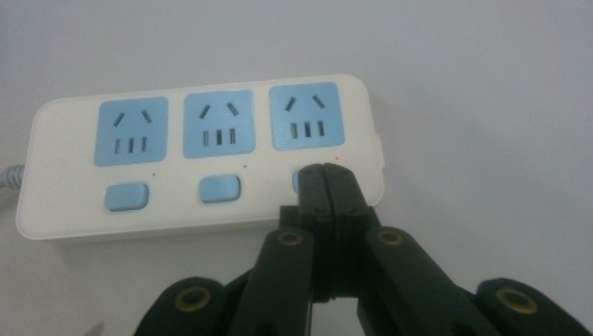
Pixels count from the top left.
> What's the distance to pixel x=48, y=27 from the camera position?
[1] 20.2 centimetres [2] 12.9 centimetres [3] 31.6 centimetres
1
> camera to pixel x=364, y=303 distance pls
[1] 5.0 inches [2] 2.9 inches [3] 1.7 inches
2
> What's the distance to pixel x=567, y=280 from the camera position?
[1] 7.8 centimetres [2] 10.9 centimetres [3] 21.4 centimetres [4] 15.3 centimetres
4
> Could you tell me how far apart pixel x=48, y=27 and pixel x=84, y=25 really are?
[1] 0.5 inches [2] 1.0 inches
2
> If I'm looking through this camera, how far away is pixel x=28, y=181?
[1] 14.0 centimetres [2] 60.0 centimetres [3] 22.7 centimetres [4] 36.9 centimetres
1
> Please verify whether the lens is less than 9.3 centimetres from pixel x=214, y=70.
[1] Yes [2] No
2
